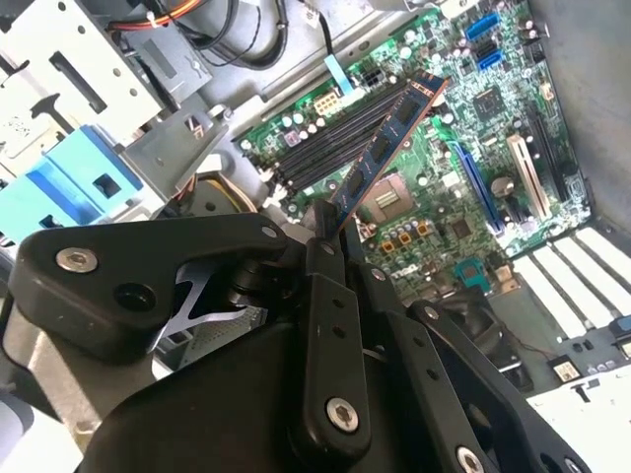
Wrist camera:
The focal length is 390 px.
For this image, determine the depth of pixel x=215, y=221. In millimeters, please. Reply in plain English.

102 millimeters, roughly.

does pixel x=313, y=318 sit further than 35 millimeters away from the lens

Yes

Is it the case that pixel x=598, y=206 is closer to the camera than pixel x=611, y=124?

No

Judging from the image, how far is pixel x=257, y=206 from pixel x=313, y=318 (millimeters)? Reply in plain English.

I get 304 millimeters.

